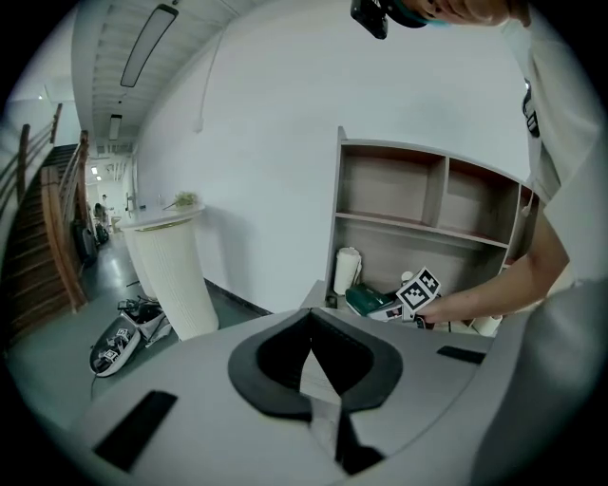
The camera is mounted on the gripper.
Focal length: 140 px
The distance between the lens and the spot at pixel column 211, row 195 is 810mm.
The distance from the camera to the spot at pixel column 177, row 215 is 451mm.
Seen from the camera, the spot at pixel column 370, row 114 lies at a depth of 394mm.
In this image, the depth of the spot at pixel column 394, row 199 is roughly 458mm.
